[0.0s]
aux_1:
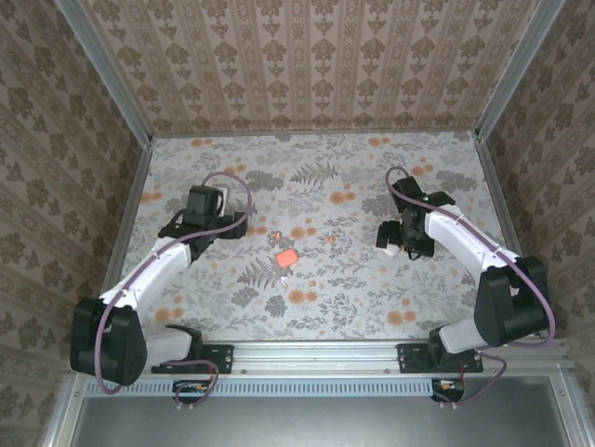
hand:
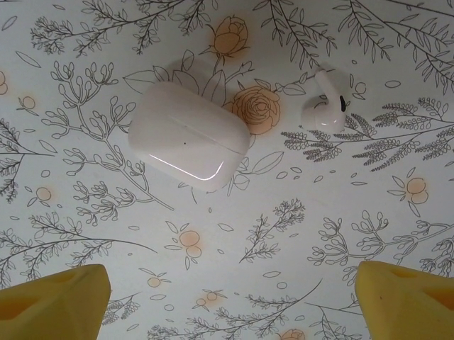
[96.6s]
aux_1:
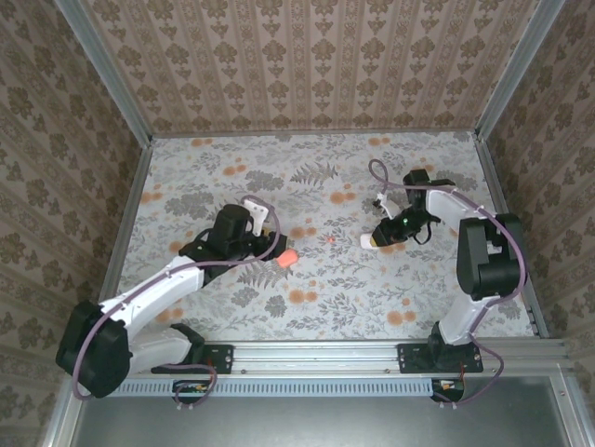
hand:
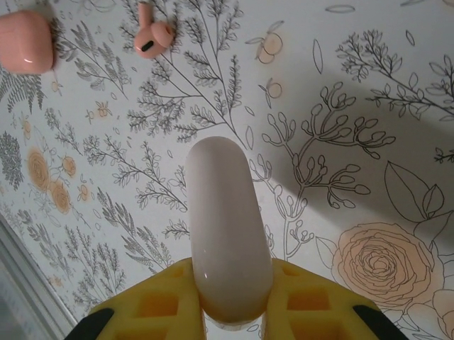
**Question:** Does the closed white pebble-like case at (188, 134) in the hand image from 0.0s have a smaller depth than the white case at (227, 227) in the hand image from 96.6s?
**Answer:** No

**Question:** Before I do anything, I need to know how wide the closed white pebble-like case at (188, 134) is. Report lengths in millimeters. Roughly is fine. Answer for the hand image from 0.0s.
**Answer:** Roughly 43mm

